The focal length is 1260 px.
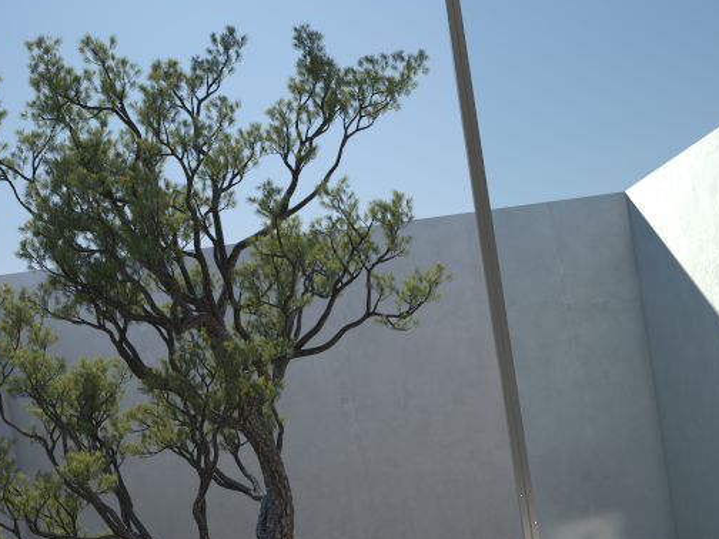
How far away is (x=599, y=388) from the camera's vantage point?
3.67 m

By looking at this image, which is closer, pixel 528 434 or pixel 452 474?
pixel 528 434

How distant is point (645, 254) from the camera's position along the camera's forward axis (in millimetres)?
3754

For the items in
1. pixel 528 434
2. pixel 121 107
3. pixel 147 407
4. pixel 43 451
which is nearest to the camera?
pixel 528 434

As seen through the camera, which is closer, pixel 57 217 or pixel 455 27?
pixel 455 27

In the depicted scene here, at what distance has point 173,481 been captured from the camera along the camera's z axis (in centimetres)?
921

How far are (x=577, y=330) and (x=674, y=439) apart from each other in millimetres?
430

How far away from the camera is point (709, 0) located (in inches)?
153

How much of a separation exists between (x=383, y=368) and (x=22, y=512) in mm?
4460

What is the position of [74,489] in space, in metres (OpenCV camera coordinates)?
(-1.45, 1.11, 6.28)

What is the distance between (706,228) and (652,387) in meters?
0.49

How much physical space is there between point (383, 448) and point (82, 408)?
3.20m

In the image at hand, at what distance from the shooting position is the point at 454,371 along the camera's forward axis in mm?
9590

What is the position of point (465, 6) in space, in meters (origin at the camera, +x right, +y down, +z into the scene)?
(0.30, -0.75, 3.81)

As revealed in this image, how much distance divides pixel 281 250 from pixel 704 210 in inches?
85.0

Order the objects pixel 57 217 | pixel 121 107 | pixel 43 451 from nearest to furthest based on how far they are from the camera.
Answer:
pixel 57 217 → pixel 121 107 → pixel 43 451

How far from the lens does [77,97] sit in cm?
597

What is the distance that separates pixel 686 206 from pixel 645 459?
0.75 meters

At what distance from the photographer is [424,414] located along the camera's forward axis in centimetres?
951

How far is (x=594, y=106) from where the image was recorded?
150 inches

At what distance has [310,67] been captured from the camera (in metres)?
6.28

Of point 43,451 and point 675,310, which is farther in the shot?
point 43,451

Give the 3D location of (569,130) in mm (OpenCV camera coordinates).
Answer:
(609, -395, 3786)
